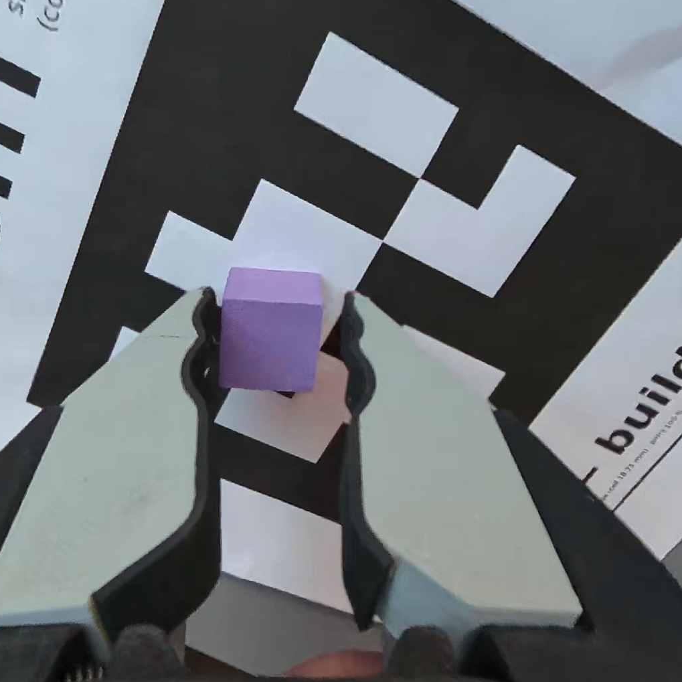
By my estimate, the purple cube @ (268, 334) is 13.5 cm from the camera.
The distance between the lens and pixel (87, 263) is 14.5 cm.
In terms of distance to the camera, between pixel (150, 381) and pixel (561, 31) the larger belongs to pixel (561, 31).
Relative to the camera, pixel (670, 630) sits at a depth of 6.6 cm.
Pixel (567, 207) appears at a camera distance of 15.7 cm.
Between the purple cube @ (268, 334) and pixel (87, 263), the distance is 5.8 cm.
In camera coordinates, pixel (513, 232) has a depth of 15.8 cm.
